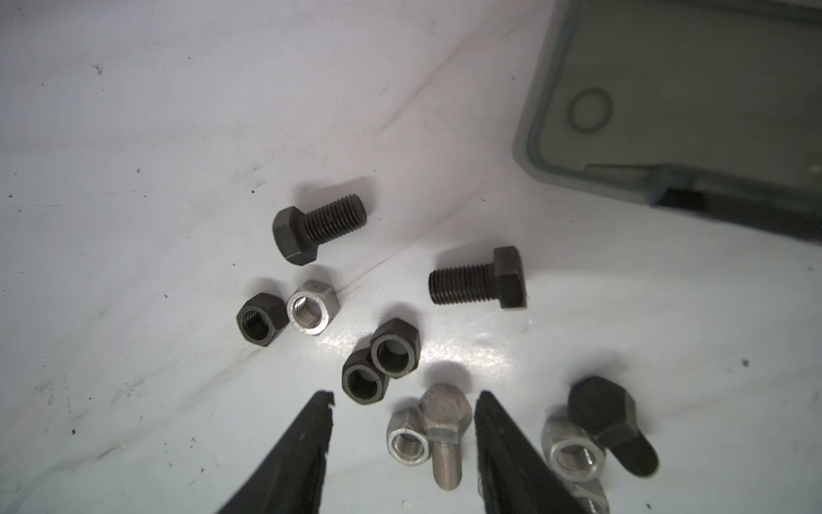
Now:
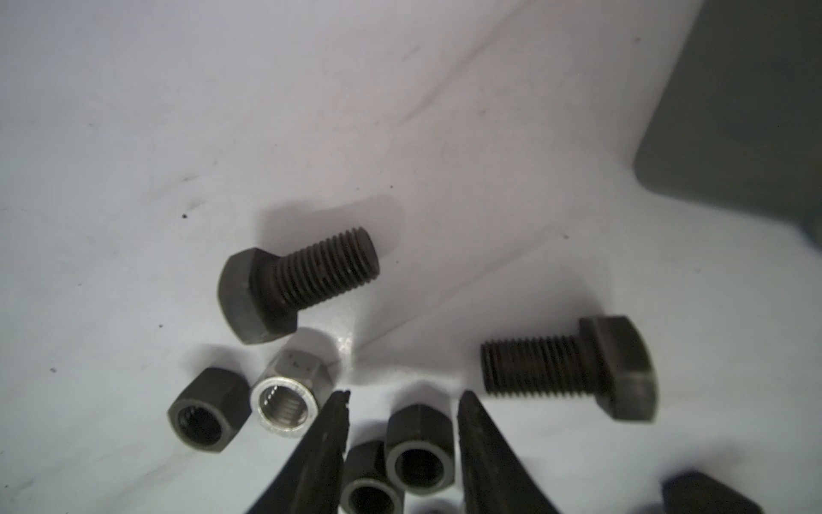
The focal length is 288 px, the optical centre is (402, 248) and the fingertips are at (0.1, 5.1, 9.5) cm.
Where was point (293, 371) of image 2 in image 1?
[313, 289]
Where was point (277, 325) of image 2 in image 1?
[306, 251]
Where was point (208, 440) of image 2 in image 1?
[259, 337]
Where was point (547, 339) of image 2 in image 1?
[472, 266]
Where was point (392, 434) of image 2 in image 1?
[376, 334]
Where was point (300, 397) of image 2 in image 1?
[318, 307]
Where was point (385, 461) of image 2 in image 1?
[371, 352]
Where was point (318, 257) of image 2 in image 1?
[328, 211]
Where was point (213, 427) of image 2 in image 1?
[263, 329]
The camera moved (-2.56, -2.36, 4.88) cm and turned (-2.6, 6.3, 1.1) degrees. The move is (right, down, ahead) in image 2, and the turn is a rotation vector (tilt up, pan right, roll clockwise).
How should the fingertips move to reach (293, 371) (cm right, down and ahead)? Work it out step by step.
In image 1: (313, 289)
Lens distortion: small
Corrected for the turn = (313, 289) rotated by (2.6, -6.3, -1.1) degrees = (278, 279)
Disparity in y = 279 − 371 = -92 px
Pixels from centre = 279 − 248 = 31 px
Depth = (focal length × move down − pixels from centre × move ahead) / disparity = (288 × (-2.36) − 31 × 4.88) / (-92) = (-679.68 − 151.28) / (-92) = -830.96 / (-92) = 9.0 cm
Right of the camera ≈ -3.4 cm
Down from the camera ≈ 3.6 cm
Offset = (right, down, depth) − fingertips = (-3.4, 3.6, 9.0) − (0.1, 5.1, 9.5) = (-3.5, -1.5, -0.5) cm
Between the fingers? maybe
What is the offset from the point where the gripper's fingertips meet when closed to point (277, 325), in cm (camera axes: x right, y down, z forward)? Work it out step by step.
In image 1: (306, 251)
Lens distortion: small
Corrected for the turn = (306, 251) rotated by (2.6, -6.3, -1.1) degrees = (269, 240)
Disparity in y = 240 − 325 = -85 px
Pixels from centre = 240 − 248 = -8 px
Depth = (focal length × move down − pixels from centre × move ahead) / disparity = (288 × (-2.36) − (-8) × 4.88) / (-85) = (-679.68 − (-39.04)) / (-85) = -640.64 / (-85) = 7.5 cm
Right of the camera = (x − centre x) × depth / focal length = (277 − 402) × 7.5 / 288 = -3.3 cm
Down from the camera = (y − centre y) × depth / focal length = (325 − 248) × 7.5 / 288 = 2.0 cm
Offset = (right, down, depth) − fingertips = (-3.3, 2.0, 7.5) − (0.1, 5.1, 9.5) = (-3.4, -3.1, -2.0) cm
Between the fingers? no
